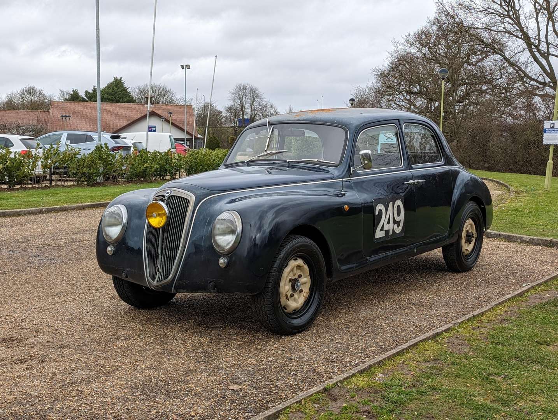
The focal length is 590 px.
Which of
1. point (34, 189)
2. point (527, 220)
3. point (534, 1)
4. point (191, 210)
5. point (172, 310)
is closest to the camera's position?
point (191, 210)

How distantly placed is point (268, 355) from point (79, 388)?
130 centimetres

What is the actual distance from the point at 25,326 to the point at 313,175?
2742 mm

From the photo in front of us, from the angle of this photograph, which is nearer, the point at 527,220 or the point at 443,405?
the point at 443,405

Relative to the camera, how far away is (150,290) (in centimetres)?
536

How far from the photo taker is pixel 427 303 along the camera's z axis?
5723 mm

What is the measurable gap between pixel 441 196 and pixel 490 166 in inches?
1096

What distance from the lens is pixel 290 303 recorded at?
466cm

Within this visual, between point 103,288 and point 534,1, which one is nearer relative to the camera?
point 103,288

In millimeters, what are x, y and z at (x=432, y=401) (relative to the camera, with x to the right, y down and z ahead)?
(899, 1125, 3479)

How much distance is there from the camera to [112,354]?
4.25m

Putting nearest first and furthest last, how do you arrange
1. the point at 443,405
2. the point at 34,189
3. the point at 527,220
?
the point at 443,405, the point at 527,220, the point at 34,189

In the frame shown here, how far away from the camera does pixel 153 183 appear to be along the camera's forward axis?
1847 centimetres

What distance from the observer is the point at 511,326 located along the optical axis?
16.1ft

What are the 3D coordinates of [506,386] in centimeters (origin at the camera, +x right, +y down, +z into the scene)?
(141, 110, 368)

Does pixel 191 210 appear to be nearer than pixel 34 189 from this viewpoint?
Yes

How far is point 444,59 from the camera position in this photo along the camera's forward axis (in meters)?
34.4

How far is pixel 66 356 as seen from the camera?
13.8 feet

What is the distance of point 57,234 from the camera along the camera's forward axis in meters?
9.62

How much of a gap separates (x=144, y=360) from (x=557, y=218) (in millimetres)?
9366

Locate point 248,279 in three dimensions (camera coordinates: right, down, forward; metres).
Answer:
(-0.22, 0.50, 4.31)

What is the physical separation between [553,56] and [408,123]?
27.8 metres

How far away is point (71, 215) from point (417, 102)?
90.9 ft
